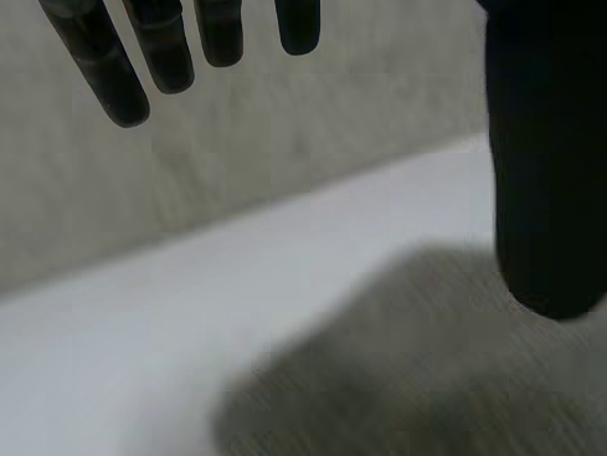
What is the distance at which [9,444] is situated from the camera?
29.6 cm

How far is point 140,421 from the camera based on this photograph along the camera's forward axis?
0.287 meters

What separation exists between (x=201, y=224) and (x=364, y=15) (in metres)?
0.391

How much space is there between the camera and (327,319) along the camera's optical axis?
0.346 metres

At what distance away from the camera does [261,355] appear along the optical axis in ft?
1.055

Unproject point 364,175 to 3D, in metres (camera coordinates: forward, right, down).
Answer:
(0.749, 0.094, -0.081)

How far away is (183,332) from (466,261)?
8.97 inches

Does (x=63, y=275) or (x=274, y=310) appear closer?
(x=274, y=310)

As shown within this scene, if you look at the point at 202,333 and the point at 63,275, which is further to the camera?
the point at 63,275

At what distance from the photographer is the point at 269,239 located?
0.562 m

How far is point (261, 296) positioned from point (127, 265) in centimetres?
25.8

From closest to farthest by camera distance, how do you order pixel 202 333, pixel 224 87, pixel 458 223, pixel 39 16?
pixel 202 333, pixel 458 223, pixel 39 16, pixel 224 87

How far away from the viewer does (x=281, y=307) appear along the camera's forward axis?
1.259 feet

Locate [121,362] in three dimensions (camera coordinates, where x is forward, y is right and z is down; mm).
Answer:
(361, -134, 98)

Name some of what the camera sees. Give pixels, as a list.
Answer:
- towel (472,413)

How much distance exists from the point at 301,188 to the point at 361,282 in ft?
1.175

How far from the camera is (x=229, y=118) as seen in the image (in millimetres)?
667

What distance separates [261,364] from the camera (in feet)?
1.021
